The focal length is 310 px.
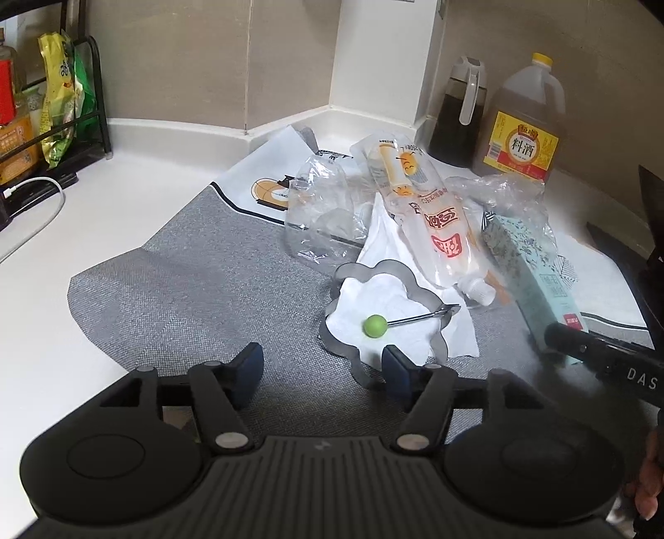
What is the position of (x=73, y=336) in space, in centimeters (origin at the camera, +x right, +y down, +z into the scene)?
(-18.2, 4.2, 16.4)

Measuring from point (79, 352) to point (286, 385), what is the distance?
0.148m

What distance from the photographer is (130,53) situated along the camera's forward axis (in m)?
0.291

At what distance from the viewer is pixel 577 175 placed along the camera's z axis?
45.5cm

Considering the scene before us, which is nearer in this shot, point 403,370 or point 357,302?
point 403,370

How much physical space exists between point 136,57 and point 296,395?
1.565 ft

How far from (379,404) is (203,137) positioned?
1.138 feet

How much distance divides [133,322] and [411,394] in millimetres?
150

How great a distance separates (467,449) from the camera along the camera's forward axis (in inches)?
2.08

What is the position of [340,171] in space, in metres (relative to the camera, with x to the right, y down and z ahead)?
(0.015, -0.109, 0.304)

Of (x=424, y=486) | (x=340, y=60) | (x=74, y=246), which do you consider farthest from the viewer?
(x=340, y=60)

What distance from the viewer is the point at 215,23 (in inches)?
9.30

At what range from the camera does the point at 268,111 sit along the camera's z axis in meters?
0.334

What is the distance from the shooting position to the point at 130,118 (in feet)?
1.216

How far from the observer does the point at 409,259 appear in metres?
0.226

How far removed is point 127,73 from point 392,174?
1.387ft

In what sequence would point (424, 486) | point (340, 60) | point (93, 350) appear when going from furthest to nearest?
point (340, 60), point (93, 350), point (424, 486)

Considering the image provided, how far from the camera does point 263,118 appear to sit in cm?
33.5

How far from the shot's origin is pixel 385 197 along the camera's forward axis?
258mm

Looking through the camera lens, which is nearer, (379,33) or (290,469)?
(290,469)

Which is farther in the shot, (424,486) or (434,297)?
(434,297)

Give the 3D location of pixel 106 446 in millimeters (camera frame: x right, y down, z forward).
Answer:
(-48, 37, 47)

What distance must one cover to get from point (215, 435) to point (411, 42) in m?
0.513
